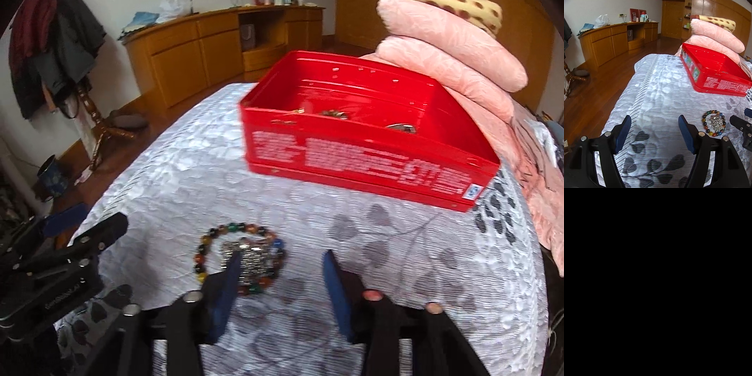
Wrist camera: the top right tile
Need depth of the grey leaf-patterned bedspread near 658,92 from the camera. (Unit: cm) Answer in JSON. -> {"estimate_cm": 19.4}
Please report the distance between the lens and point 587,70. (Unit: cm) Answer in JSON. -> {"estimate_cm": 116.9}
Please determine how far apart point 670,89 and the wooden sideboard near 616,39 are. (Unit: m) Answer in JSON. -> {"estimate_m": 1.514}
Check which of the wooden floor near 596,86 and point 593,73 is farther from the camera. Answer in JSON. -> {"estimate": "point 593,73"}
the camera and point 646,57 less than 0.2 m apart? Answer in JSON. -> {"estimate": false}
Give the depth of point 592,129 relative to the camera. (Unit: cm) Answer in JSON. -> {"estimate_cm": 55.2}
